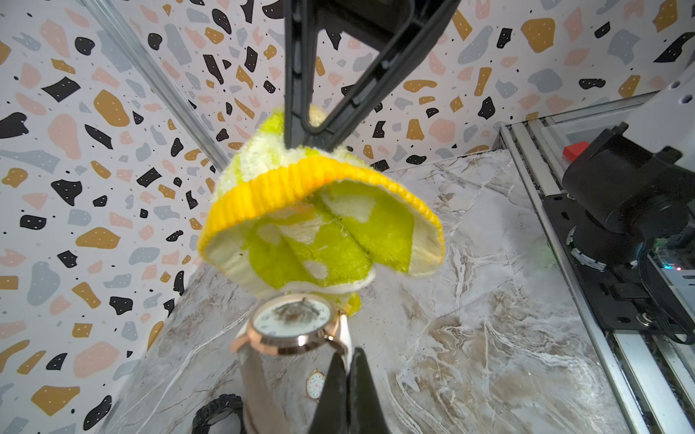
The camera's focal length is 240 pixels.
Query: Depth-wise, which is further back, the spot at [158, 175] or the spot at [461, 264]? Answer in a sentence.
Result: Of the pair the spot at [158, 175] and the spot at [461, 264], the one farther out is the spot at [158, 175].
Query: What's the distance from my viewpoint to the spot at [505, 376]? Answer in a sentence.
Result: The spot at [505, 376] is at a depth of 27.3 cm.
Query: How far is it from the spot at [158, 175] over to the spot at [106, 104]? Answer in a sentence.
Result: The straight-line distance between the spot at [158, 175] and the spot at [106, 104] is 15.2 cm.
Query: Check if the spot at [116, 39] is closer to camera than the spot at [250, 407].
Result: Nope
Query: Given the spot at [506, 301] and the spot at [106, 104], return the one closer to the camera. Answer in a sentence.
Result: Between the spot at [106, 104] and the spot at [506, 301], the nearer to the camera turns out to be the spot at [506, 301].
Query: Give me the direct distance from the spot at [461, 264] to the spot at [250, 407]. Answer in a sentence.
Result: The segment joining the spot at [461, 264] and the spot at [250, 407] has a length of 35.5 cm.
